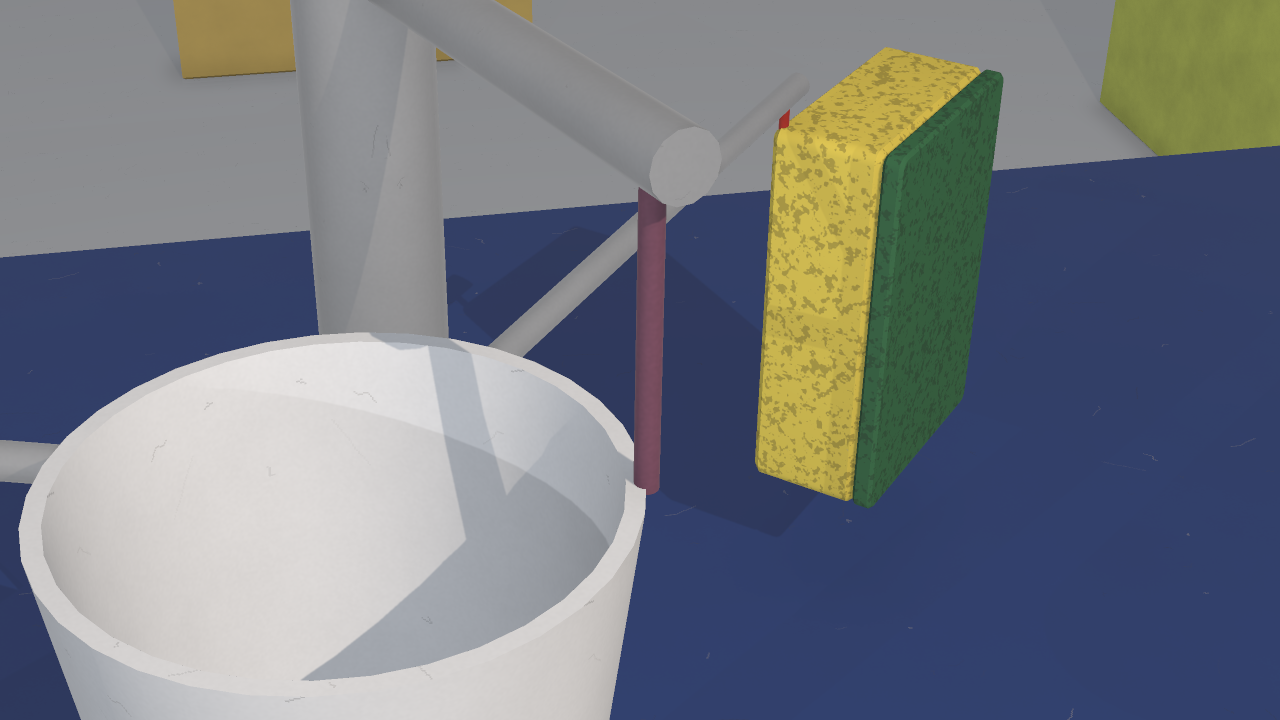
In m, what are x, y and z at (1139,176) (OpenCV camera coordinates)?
(0.223, -0.082, 0.826)

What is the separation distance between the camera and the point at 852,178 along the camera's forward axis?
49.4 centimetres

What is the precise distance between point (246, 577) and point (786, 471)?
0.866 feet

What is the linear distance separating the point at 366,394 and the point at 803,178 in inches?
8.74

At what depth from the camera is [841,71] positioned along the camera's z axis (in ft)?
8.974

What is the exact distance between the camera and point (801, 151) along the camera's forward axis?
498mm

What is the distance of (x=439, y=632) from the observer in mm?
324

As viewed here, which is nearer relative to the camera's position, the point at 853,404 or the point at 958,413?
the point at 853,404

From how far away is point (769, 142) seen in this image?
2.518m

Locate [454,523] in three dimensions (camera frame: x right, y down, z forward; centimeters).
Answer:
(-3.1, 2.8, 31.4)

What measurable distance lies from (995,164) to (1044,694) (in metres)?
2.003

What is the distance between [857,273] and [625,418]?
0.165m

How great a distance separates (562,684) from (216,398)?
0.083m

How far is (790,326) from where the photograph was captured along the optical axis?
0.527 m

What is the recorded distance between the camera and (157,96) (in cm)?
261.8

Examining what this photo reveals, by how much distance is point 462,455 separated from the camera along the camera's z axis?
30.8 cm

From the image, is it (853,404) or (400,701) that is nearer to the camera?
(400,701)

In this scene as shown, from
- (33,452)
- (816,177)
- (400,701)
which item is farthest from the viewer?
(816,177)

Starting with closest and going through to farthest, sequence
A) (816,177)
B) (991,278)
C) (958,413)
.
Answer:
1. (816,177)
2. (958,413)
3. (991,278)

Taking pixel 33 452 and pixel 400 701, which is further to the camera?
pixel 33 452

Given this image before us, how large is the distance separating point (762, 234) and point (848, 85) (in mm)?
248

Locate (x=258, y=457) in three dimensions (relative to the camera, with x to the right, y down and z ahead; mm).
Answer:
(-63, 16, 305)

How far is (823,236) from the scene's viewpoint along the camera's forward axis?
50.7cm
